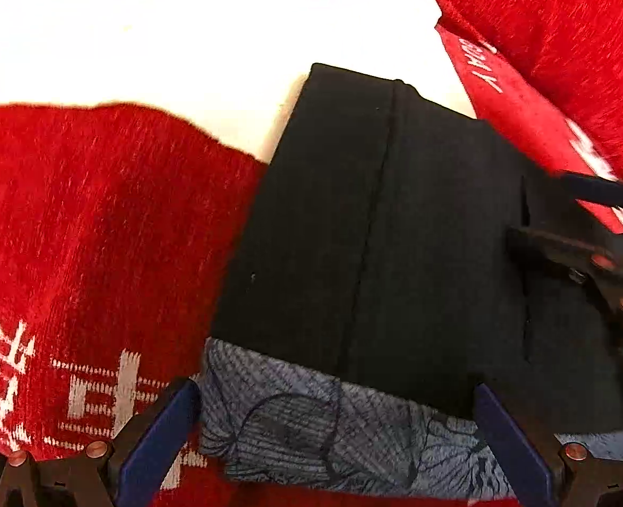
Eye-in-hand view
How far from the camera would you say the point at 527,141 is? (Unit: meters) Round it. 0.23 m
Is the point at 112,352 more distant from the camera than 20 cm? nope
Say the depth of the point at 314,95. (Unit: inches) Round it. 6 in
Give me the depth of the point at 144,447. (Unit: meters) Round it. 0.07 m
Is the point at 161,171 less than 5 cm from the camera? nope
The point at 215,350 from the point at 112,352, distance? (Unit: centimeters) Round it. 4 cm
